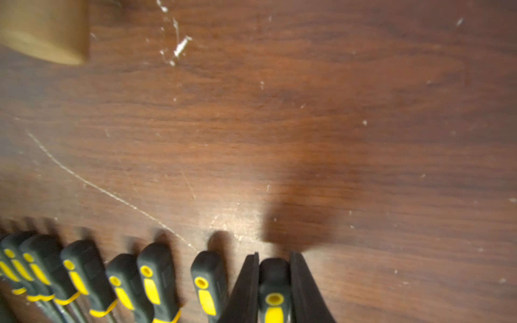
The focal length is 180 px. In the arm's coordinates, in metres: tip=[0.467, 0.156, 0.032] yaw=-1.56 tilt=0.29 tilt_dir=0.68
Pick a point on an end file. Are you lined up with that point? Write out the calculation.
End file: at (274, 294)
Going straight down, the gripper lands at: (274, 267)
Gap right in the picture ≈ 0.002 m
Gap up in the picture ≈ 0.004 m
Picture right, in the arm's axes = (cos(yaw), sin(yaw)) = (cos(-1.56), sin(-1.56)) = (0.011, -1.000)
Picture up, in the arm's axes = (-sin(yaw), cos(yaw)) = (1.000, 0.011)
Move = gap right · picture right + gap up · picture up = 0.002 · (0.011, -1.000) + 0.004 · (1.000, 0.011) = (0.004, -0.002) m
Goal = tip + move = (0.467, 0.156) + (0.004, -0.002) = (0.471, 0.154) m
Length of the move = √(0.004² + (-0.002)²) = 0.004 m
Lined up (within 0.02 m)? 0.004 < 0.02, so yes
